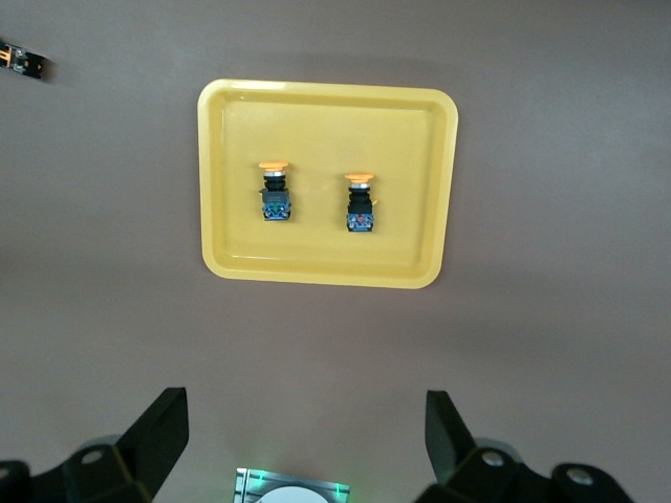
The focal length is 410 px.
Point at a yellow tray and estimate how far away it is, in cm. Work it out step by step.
Position in the image: (329, 107)
Opposite edges: (200, 177), (450, 190)
Apparent span = √((450 - 200)² + (190 - 177)²) = 250 px
Physical span ≈ 33.4 cm
Distance from the camera = focal length · physical span / apparent span = 410 · 33.4 / 250 = 54.8 cm
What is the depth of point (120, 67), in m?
0.536
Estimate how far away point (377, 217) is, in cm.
57.7
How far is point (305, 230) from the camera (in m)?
0.585
